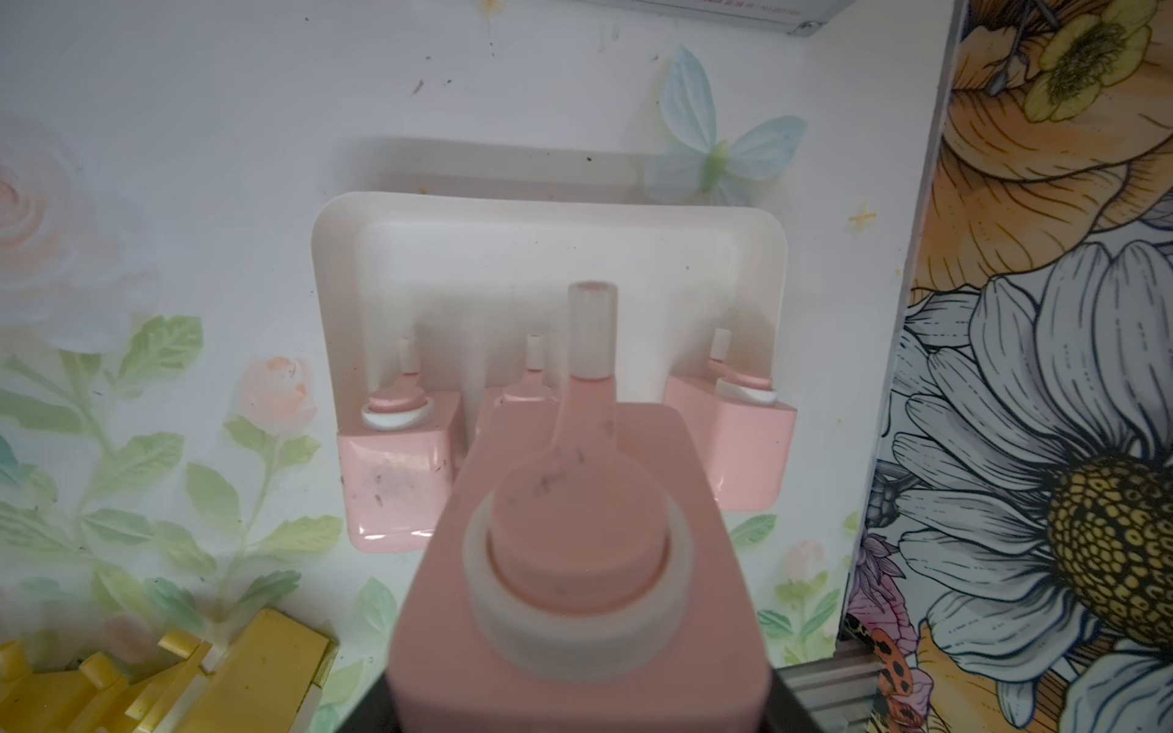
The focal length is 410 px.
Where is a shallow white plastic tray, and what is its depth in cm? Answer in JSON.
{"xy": [462, 270], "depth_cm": 26.1}
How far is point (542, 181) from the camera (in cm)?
26.1
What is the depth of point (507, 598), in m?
0.07
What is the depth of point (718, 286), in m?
0.30
